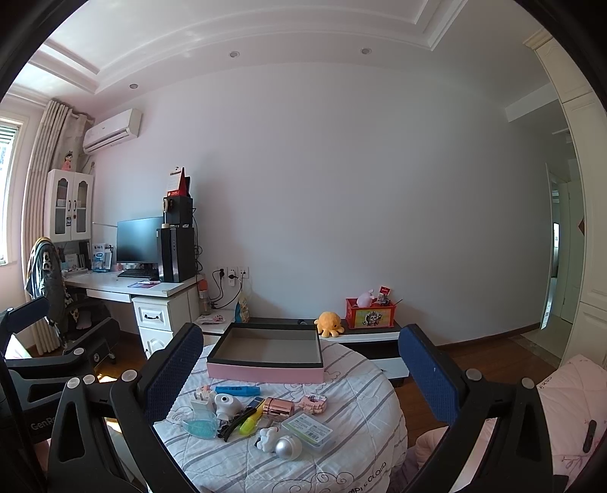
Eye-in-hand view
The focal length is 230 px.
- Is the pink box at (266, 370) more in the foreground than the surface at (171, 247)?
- yes
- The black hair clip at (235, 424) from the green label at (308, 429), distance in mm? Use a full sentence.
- The segment joining the black hair clip at (235, 424) and the green label at (308, 429) has a length of 133 mm.
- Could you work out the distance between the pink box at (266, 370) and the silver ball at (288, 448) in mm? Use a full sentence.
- From the pink box at (266, 370) to the silver ball at (288, 448) it is 236 mm.
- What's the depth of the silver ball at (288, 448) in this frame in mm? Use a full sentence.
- From the lens, the silver ball at (288, 448) is about 273 mm away.
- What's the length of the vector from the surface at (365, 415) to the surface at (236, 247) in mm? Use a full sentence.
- distance from the surface at (365, 415) to the surface at (236, 247) is roughly 1532 mm
